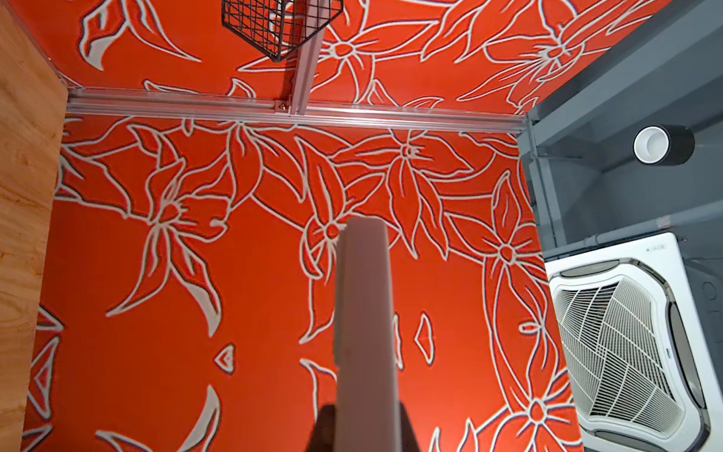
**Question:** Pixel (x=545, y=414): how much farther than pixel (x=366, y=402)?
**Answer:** Roughly 729 mm.

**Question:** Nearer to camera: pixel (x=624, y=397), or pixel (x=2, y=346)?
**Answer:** That's pixel (x=2, y=346).

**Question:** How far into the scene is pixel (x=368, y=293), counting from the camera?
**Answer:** Its depth is about 82 mm.

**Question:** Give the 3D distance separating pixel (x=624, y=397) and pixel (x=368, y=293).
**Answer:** Approximately 2396 mm.

